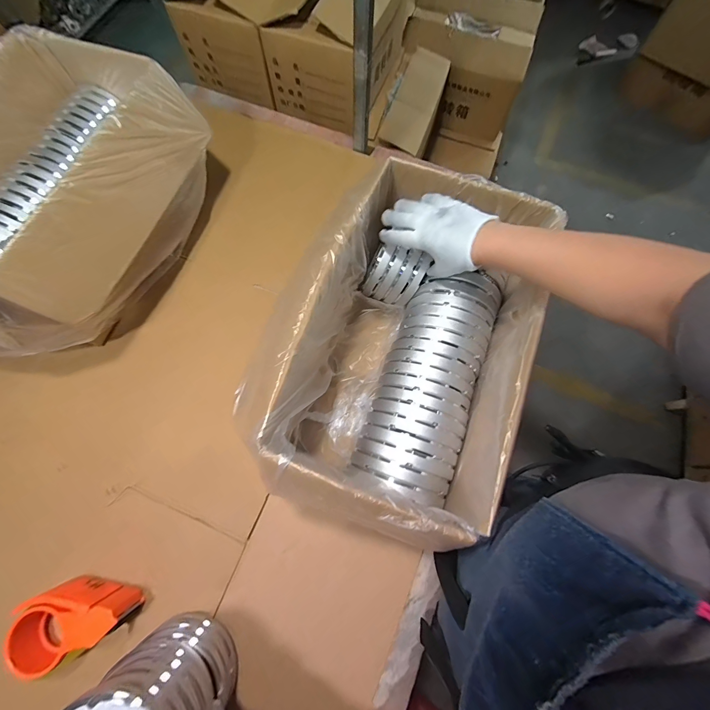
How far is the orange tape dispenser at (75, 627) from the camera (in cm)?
43.2
